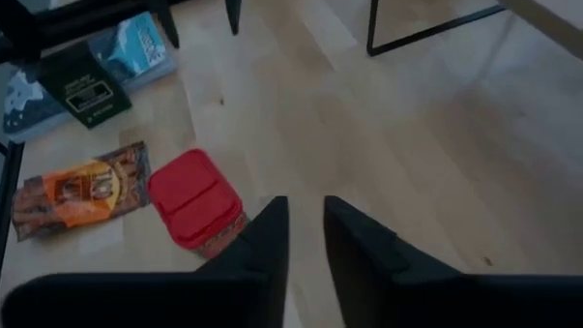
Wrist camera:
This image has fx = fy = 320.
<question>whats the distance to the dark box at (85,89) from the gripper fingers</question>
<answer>About 326 mm straight-line.</answer>
